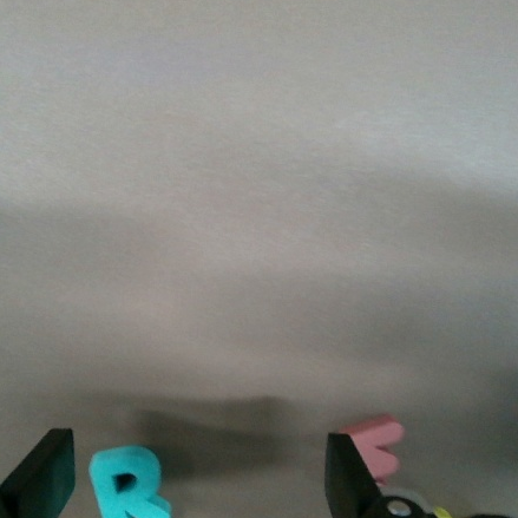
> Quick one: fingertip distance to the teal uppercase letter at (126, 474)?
That's about 3.7 centimeters.
